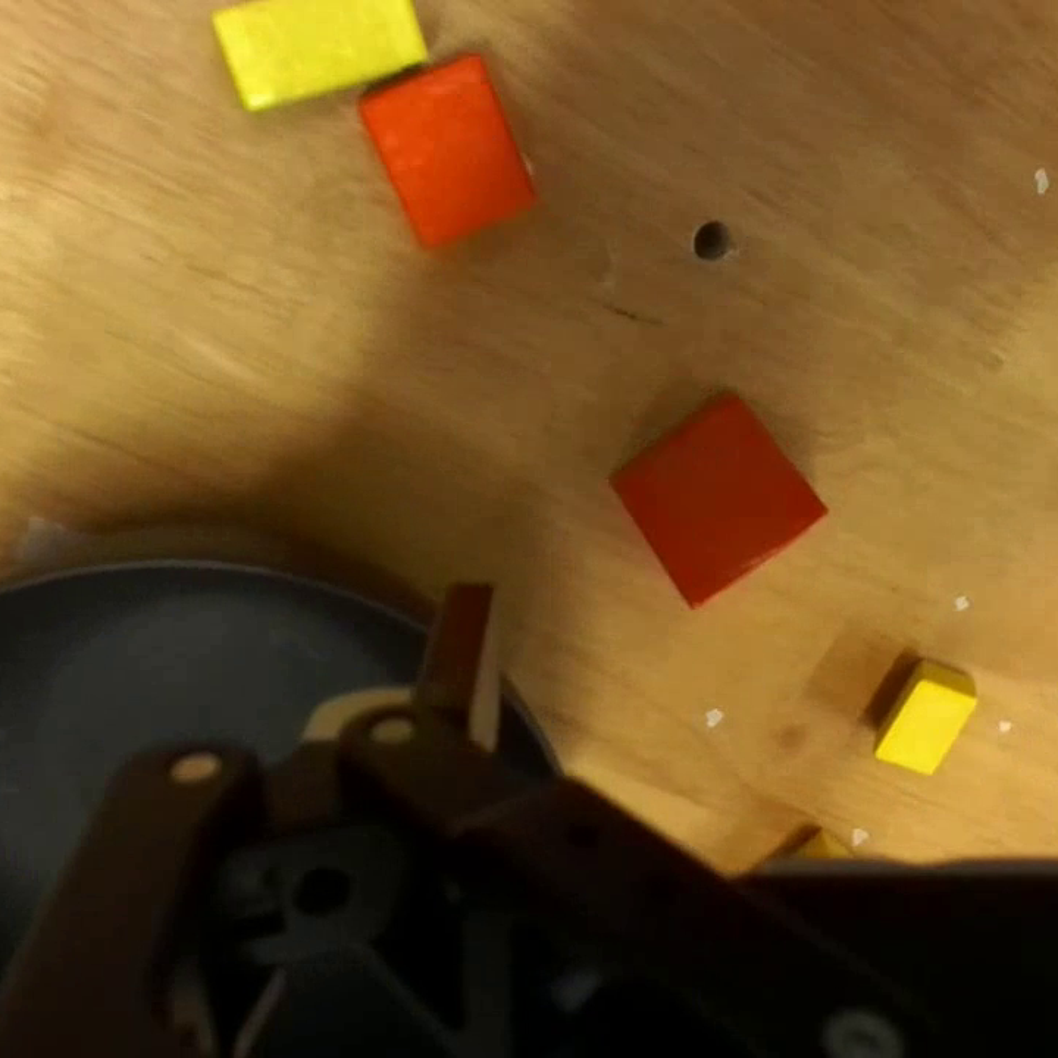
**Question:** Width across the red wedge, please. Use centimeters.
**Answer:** roughly 4.0cm

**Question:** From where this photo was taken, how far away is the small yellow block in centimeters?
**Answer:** roughly 31.2cm

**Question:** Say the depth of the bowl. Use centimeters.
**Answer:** roughly 26.8cm

